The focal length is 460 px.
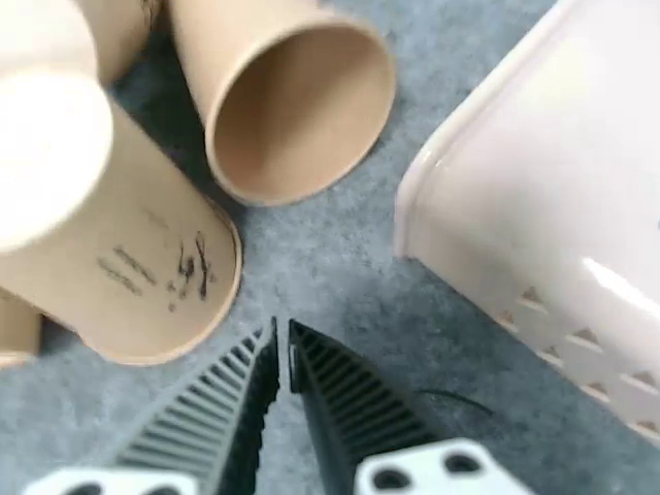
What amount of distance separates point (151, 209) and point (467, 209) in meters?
0.087

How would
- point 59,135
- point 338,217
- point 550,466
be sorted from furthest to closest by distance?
1. point 338,217
2. point 550,466
3. point 59,135

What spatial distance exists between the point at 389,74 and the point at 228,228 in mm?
88

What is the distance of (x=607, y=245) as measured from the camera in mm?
117

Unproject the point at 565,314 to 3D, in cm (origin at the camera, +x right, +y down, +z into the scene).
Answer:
(6.3, 1.7, 12.4)

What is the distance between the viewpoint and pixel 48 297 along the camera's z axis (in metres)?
0.122

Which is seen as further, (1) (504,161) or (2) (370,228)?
(2) (370,228)

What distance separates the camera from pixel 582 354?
0.134 meters

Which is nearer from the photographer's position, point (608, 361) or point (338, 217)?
point (608, 361)

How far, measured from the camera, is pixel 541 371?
0.548ft

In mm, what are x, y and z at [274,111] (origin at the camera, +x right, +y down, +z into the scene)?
(-25, -64, 218)

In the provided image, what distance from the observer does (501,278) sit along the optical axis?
0.136 metres

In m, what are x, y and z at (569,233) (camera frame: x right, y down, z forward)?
(0.062, -0.004, 0.119)

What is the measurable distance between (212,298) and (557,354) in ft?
0.389

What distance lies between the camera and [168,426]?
0.087m

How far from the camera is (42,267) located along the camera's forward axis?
0.110 metres

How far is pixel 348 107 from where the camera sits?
0.674ft

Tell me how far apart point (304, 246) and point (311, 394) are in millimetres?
99

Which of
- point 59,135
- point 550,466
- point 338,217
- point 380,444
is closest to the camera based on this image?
point 380,444

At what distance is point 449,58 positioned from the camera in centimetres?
22.2

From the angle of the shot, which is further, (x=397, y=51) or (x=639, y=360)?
(x=397, y=51)

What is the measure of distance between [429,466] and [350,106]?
164 millimetres

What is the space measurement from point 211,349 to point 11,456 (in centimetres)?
8.6
